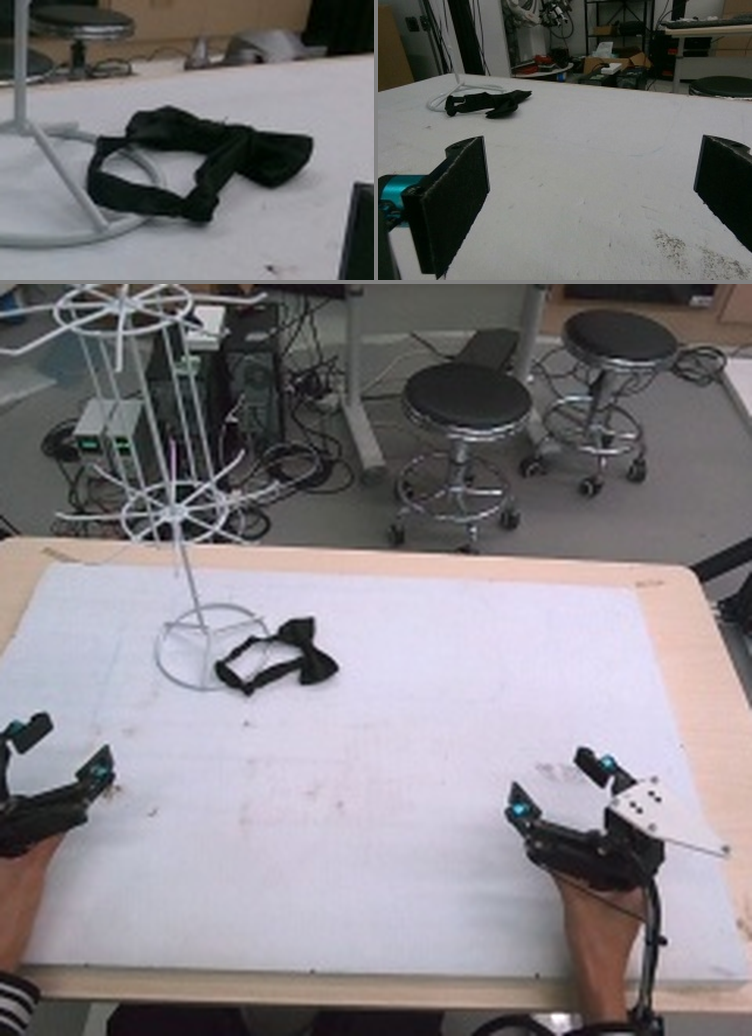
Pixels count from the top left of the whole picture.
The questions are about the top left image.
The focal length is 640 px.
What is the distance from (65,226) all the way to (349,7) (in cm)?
136.7

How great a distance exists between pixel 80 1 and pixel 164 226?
2682 mm

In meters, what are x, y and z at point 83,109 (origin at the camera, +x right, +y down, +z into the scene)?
(-0.069, -0.020, 0.421)

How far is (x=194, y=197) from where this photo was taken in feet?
0.95

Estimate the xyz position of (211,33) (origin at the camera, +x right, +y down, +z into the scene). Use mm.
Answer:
(104, -535, 3379)

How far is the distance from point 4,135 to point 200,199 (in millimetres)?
136

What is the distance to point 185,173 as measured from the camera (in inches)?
13.64

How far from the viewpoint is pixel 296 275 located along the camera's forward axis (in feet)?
0.86

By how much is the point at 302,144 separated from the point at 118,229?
136 mm

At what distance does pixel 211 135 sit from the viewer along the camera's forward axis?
36.9 centimetres

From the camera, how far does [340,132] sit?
1.452 feet

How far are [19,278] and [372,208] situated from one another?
161mm

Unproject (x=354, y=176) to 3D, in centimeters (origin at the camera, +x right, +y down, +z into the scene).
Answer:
(8.7, 2.1, 37.3)

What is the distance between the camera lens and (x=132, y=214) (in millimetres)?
286

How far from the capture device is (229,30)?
3.45 meters

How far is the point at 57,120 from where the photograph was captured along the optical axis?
1.293ft

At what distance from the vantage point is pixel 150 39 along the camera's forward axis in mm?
3139

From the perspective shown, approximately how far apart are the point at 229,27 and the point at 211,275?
325.7 centimetres
